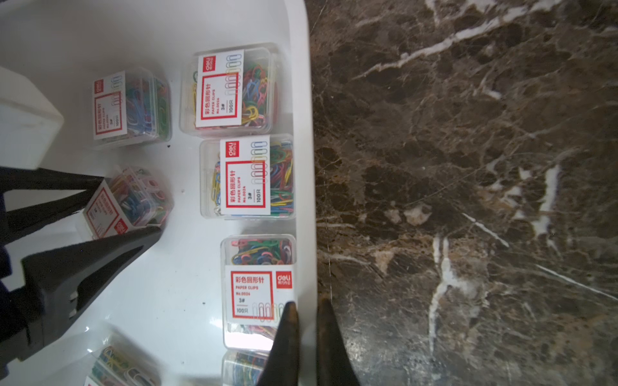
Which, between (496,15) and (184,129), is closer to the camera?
(496,15)

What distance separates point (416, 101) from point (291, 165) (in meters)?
0.092

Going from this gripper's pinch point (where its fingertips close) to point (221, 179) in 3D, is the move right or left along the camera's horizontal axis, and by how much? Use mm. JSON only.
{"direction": "left", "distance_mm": 58}

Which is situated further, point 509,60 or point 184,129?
point 184,129

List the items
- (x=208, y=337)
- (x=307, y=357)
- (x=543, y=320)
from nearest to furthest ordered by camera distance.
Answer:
(x=307, y=357) → (x=543, y=320) → (x=208, y=337)

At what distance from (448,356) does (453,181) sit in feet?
0.343

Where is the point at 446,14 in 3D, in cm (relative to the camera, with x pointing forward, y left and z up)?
(14.0, -9.0, 10.7)

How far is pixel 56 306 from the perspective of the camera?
112mm

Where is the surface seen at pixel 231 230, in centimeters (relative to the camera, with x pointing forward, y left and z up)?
(16.6, 5.8, -2.7)

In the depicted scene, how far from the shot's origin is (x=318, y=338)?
0.245ft

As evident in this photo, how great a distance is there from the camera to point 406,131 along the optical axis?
0.476 ft

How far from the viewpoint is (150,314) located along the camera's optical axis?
182 mm

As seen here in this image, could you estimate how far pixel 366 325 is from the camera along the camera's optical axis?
150mm

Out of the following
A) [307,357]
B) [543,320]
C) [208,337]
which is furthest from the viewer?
[208,337]

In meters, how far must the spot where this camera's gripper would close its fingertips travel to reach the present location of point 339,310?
0.069

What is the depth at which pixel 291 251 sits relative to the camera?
0.459 ft

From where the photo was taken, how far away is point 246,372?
0.145m

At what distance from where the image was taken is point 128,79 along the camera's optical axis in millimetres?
164

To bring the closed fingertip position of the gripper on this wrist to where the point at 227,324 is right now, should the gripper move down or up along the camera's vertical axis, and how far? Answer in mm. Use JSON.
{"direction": "down", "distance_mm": 31}

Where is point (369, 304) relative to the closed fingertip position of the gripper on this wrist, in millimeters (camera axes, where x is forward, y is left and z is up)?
(55, -42, -22)

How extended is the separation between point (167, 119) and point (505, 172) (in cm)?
24.4

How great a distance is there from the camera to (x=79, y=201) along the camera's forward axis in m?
0.167

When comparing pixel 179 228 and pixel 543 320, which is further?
pixel 179 228

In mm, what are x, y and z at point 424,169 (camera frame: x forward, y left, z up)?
(142, -77, 14)

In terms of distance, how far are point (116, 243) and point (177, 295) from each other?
0.203 ft

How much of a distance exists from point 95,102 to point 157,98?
0.163 feet

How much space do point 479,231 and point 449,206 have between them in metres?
0.022
